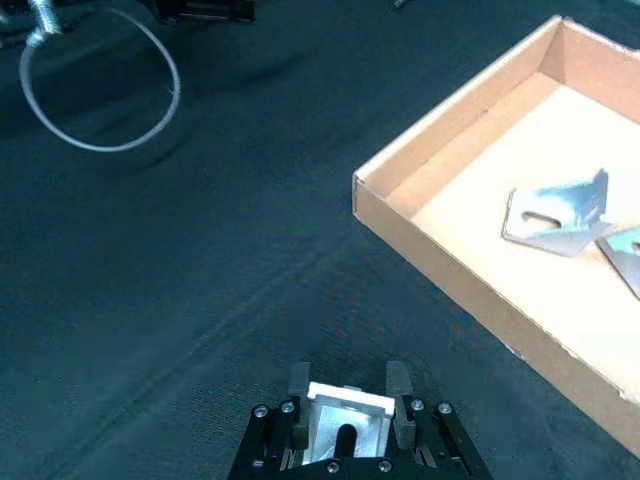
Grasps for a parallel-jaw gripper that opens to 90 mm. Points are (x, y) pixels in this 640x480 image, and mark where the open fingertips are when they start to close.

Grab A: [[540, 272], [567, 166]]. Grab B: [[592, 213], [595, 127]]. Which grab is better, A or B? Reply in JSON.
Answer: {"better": "A", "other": "finger_hits_object"}

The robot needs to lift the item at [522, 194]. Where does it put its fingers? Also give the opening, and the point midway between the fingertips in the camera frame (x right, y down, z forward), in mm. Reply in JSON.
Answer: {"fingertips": [[547, 271], [582, 175]], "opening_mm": 73, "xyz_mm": [140, -12, 221]}

